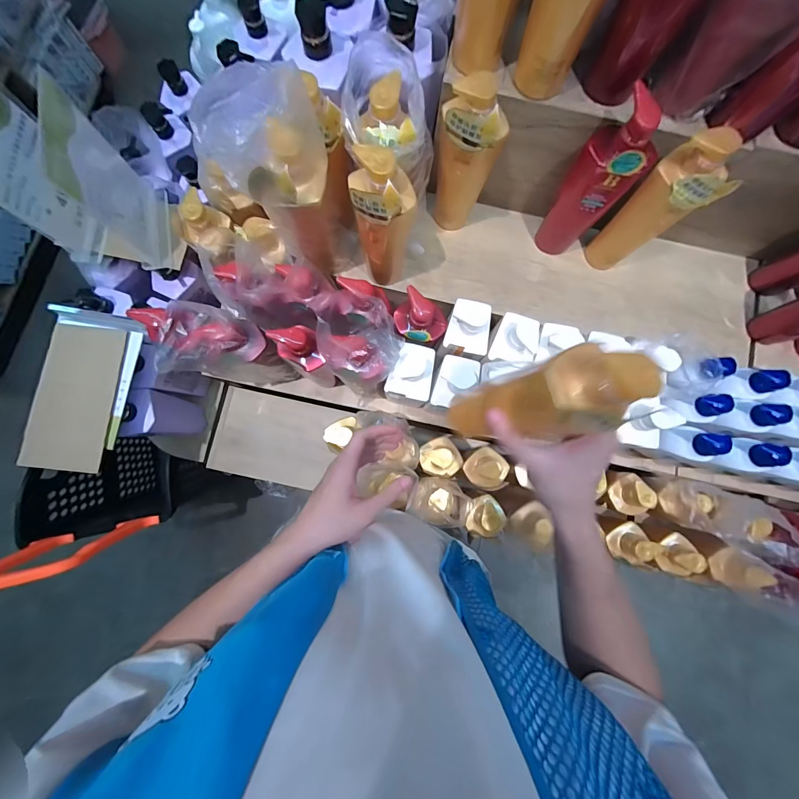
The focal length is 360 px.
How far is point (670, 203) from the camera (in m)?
0.496
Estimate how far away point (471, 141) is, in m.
0.497
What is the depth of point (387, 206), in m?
0.476
